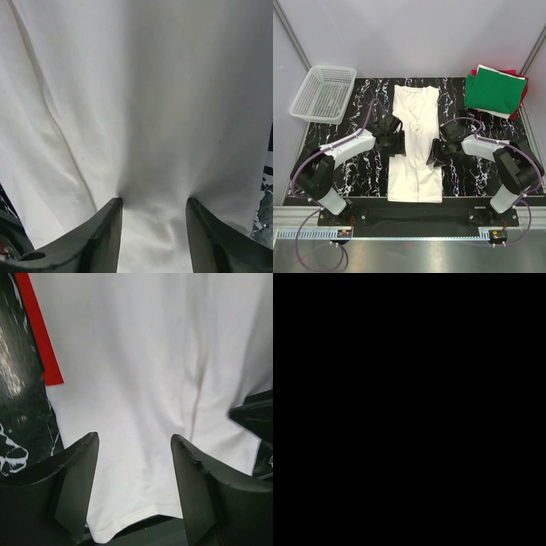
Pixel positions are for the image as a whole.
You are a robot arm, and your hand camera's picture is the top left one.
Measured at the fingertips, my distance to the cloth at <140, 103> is 2.2 in.
